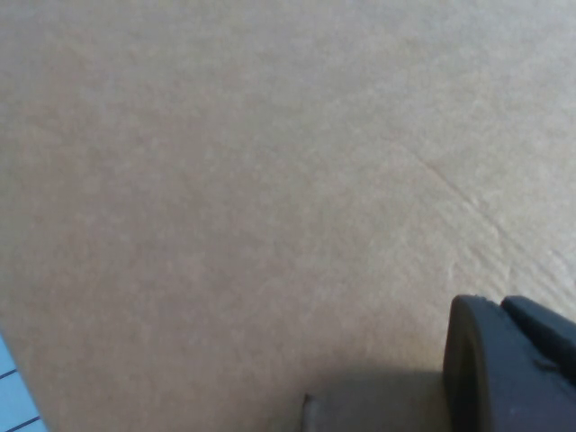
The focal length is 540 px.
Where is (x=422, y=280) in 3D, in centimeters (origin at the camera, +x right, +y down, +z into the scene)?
(3.5, 1.4, 13.7)

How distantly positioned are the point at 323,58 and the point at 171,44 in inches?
1.96

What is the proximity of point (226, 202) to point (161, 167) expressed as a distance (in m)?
0.020

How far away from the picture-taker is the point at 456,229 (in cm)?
14.8

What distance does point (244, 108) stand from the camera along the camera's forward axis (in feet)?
0.539

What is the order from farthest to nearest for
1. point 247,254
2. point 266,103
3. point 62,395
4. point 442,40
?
point 442,40
point 266,103
point 247,254
point 62,395

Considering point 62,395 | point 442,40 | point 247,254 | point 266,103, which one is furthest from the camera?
point 442,40

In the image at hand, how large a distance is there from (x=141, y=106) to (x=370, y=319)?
89mm

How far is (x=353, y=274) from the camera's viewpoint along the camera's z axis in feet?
0.443

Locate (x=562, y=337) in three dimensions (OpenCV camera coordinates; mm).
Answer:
(48, 20, 95)

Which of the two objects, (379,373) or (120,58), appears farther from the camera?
(120,58)

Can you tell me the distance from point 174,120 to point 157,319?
0.206 feet

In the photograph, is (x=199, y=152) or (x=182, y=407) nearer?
(x=182, y=407)

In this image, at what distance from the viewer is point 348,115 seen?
168 millimetres

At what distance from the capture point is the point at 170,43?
0.177 metres

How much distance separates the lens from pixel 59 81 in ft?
0.527

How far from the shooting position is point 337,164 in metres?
0.156

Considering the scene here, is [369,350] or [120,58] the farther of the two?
[120,58]

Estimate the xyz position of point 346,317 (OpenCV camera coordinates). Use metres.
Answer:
(0.015, 0.022, 0.128)

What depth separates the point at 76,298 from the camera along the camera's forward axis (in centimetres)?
12.2

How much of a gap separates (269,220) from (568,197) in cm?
8.9

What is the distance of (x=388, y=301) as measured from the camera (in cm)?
13.2

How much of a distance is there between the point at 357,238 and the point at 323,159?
0.028 metres
